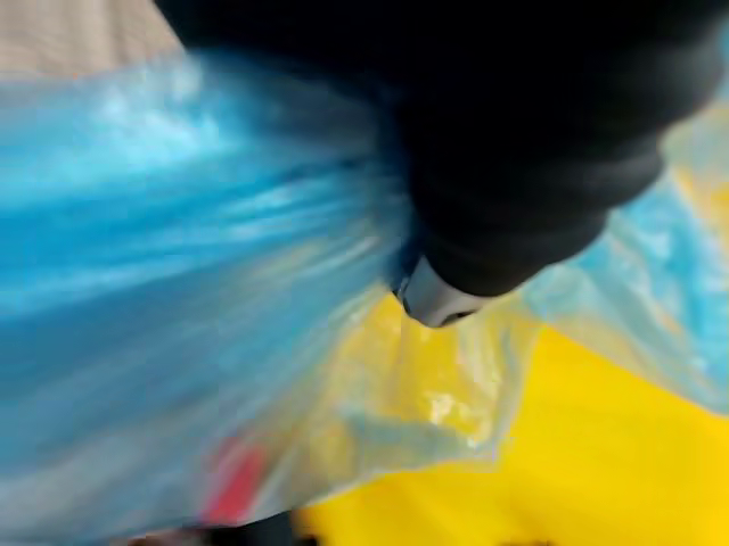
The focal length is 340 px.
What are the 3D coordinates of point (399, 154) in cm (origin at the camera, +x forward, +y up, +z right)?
(9.3, 3.5, 0.7)

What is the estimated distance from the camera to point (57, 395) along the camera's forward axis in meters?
0.088

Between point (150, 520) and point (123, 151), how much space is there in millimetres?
114

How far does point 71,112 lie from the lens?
0.074m

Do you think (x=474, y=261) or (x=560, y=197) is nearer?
(x=560, y=197)

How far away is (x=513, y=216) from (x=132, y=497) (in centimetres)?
13.2

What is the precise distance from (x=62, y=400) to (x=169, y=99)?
8.0 cm

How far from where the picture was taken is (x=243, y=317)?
0.339 feet

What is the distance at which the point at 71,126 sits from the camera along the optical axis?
0.074 metres

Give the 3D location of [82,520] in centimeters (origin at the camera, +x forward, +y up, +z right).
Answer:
(9.7, -6.7, -8.2)

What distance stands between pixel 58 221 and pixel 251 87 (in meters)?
0.053

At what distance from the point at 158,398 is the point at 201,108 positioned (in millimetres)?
78

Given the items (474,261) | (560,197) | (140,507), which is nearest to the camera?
(560,197)

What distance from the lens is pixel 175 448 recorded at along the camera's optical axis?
108mm

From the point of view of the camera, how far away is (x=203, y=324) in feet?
0.321

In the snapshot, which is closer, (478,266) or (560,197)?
(560,197)

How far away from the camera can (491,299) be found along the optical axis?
0.094 meters

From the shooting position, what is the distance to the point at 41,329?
0.081 m

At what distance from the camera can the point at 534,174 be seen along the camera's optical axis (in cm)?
6.0

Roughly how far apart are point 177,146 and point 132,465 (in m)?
0.091

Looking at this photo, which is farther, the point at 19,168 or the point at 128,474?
the point at 128,474

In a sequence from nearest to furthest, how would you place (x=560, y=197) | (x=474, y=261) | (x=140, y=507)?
(x=560, y=197) → (x=474, y=261) → (x=140, y=507)

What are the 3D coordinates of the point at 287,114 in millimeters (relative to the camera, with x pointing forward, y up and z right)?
(86, 42, -21)
